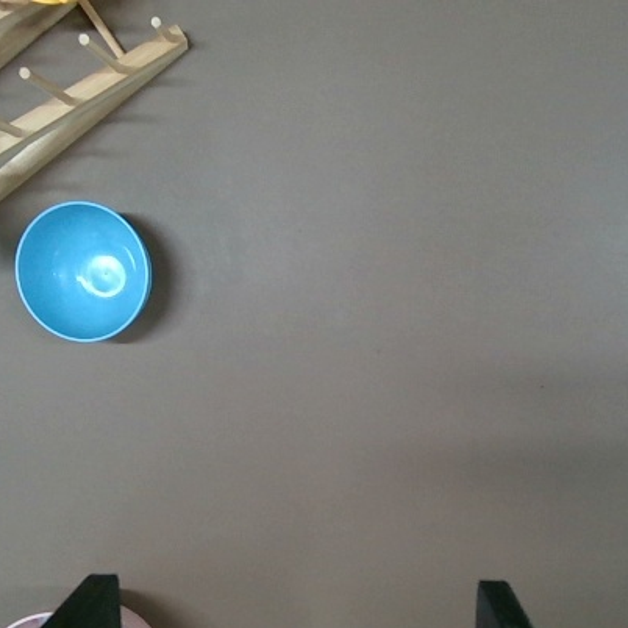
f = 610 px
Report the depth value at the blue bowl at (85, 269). 0.62 m
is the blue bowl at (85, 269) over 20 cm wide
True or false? false
